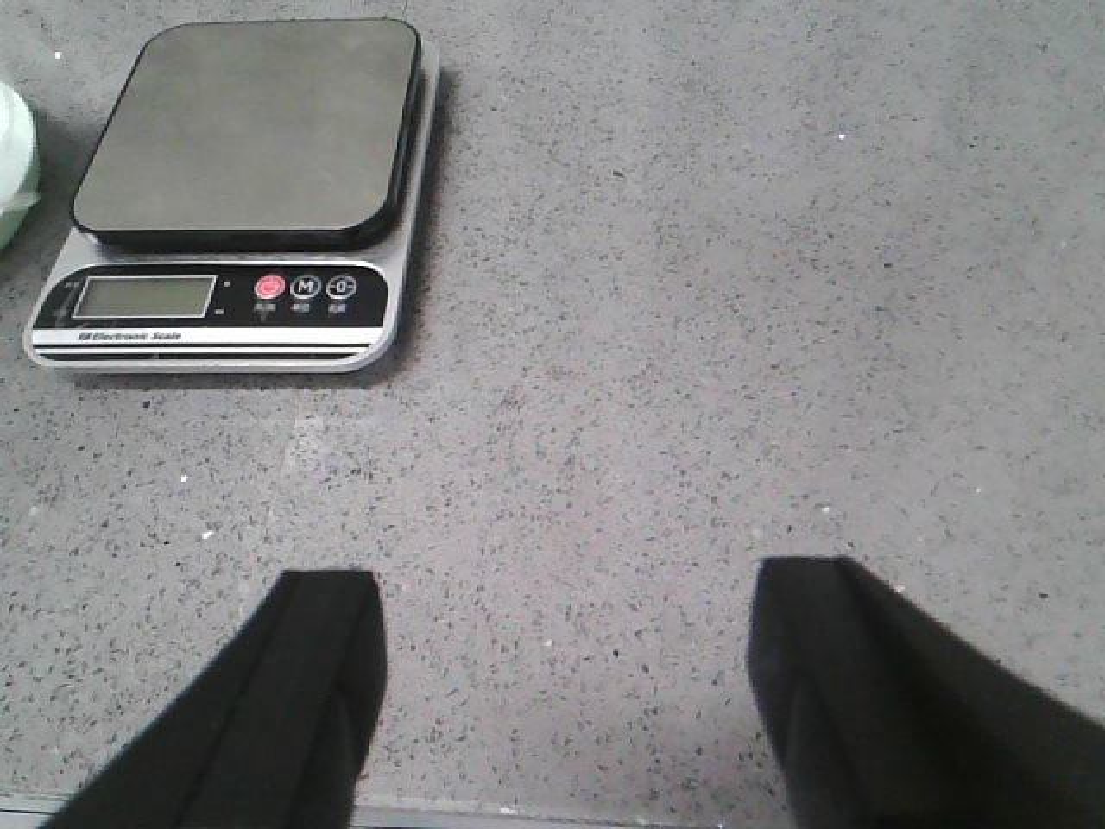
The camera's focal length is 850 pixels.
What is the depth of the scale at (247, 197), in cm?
35.1
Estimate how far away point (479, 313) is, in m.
0.358
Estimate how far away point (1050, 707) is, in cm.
7.2
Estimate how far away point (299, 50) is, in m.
0.406
